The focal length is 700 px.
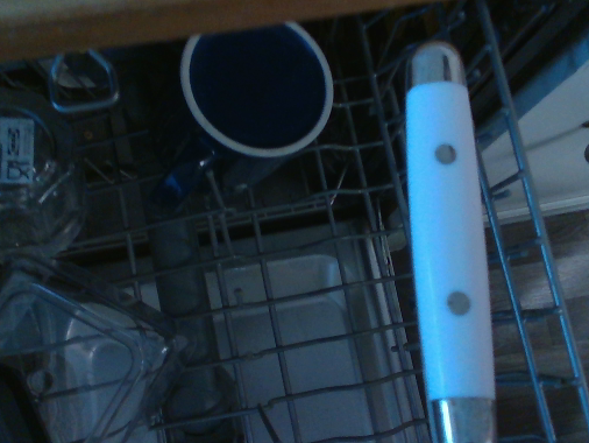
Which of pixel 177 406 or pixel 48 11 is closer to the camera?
pixel 48 11

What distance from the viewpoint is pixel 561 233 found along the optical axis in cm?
161.6

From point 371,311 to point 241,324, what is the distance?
6.03 inches

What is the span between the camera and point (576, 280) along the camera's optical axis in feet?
5.266

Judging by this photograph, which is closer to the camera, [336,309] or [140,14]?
[140,14]

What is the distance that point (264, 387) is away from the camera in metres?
0.819

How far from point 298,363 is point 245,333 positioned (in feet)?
0.234

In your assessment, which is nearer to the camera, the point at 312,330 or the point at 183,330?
the point at 183,330

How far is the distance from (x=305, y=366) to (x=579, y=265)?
1004 millimetres

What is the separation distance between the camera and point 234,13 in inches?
8.94

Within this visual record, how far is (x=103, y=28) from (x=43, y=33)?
1.8 cm

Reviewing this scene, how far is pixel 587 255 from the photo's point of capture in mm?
1611

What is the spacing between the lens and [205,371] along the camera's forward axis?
0.444 meters

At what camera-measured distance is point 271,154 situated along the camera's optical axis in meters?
0.353

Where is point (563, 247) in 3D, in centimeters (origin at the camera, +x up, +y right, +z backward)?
(-5.9, 60.9, -160.9)

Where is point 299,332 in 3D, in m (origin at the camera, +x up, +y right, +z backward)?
(-0.132, 0.006, -0.839)

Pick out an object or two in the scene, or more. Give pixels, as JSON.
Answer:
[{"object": "blue mug", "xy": [254, 90]}, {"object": "clear jar", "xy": [12, 170]}, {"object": "white handle", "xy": [451, 271]}, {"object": "clear plastic tub", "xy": [61, 367]}]

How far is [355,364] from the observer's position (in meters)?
0.833
